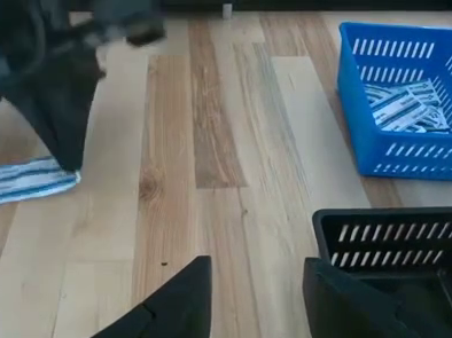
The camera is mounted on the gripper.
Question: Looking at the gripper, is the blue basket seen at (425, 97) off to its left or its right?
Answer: right

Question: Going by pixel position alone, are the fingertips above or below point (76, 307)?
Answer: above

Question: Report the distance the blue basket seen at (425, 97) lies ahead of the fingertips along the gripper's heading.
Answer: 25.6 cm

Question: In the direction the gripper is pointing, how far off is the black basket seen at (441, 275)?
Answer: 11.6 cm

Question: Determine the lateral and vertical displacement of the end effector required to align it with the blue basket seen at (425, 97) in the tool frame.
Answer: right 17.4 cm / up 2.9 cm

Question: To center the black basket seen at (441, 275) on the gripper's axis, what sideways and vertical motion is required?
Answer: right 13.2 cm / down 7.3 cm

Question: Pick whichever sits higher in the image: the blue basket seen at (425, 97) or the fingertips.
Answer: the blue basket seen at (425, 97)

